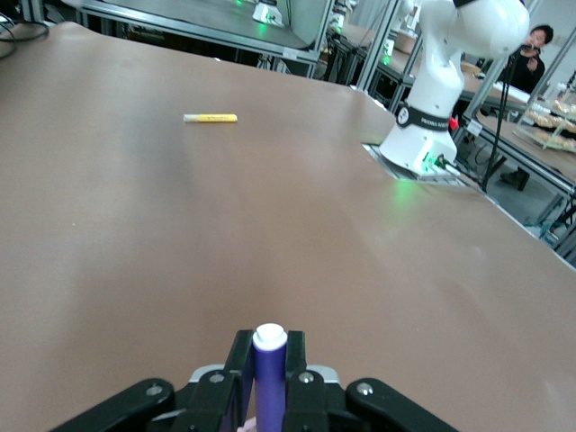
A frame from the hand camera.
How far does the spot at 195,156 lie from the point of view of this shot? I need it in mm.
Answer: About 705mm
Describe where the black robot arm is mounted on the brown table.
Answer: The robot arm mounted at the table's far right edge is mostly white, not black.
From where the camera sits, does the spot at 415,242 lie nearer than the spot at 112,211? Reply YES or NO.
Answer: NO
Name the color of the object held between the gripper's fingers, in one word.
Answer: Purple
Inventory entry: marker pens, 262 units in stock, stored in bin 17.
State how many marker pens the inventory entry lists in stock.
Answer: The entry lists 262 units of marker pens in stock.
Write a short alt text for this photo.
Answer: A black gripper holds a purple cylinder with a white top over a brown table, with a yellow marker-like object and a white robot arm beyond.
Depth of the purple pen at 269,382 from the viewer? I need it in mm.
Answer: About 149mm
